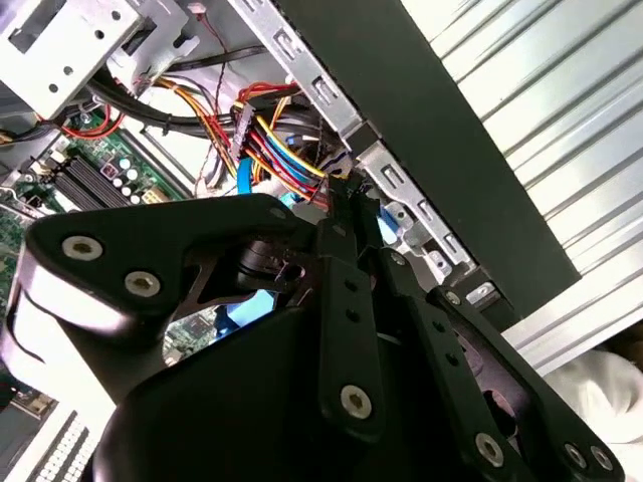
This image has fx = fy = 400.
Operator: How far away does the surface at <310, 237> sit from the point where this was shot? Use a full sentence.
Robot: Along the camera's viewing axis, the surface at <310, 237> is 118 millimetres out.
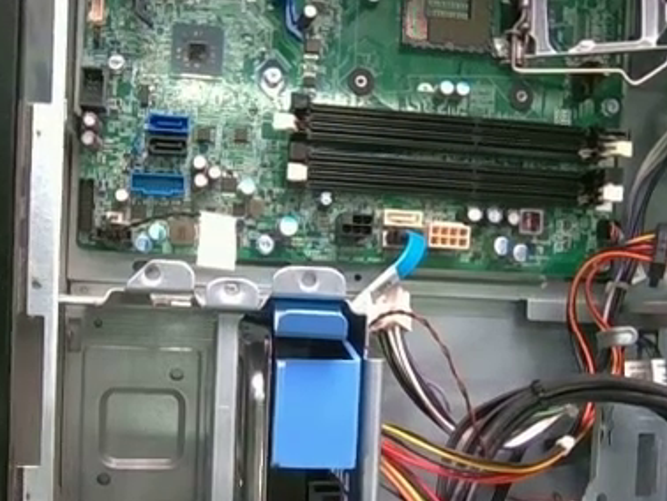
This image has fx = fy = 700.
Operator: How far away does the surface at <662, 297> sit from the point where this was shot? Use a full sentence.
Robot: Along the camera's viewing axis, the surface at <662, 297> is 315 millimetres out.
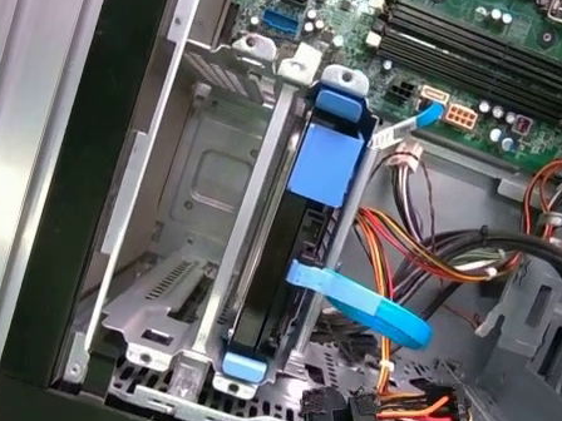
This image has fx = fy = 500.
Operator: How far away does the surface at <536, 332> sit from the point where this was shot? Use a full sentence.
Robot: Along the camera's viewing axis, the surface at <536, 332> is 289 millimetres out.
